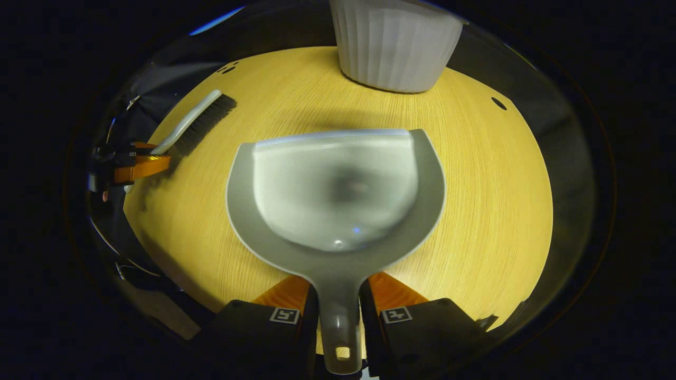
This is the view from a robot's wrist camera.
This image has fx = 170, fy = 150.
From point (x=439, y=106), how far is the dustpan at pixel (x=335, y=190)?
26.5 cm

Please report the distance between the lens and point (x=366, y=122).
21.5 cm

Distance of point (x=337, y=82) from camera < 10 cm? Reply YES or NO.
NO

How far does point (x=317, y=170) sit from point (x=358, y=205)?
6.0 cm

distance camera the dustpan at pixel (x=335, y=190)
17.2 cm

